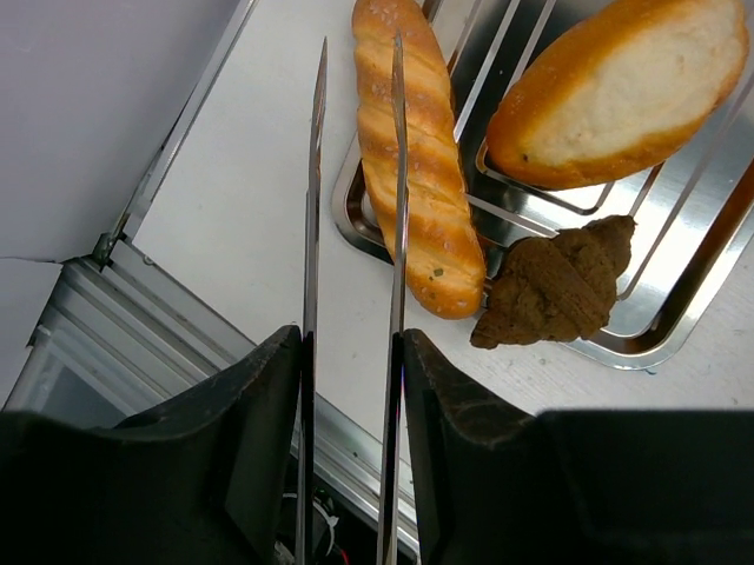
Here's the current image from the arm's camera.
how far do the fingers have to go forward to get to the shiny steel tray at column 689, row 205
Measure in centimetres. No need to be exact. Answer in a sentence.
The approach depth from the fingertips to the shiny steel tray is about 15 centimetres.
Relative to the gripper, how far over to the left or right is the shiny steel tray in centimetres? No need to be exact. Answer in a sentence.
The left/right displacement of the shiny steel tray relative to the tool tip is 21 centimetres to the right.
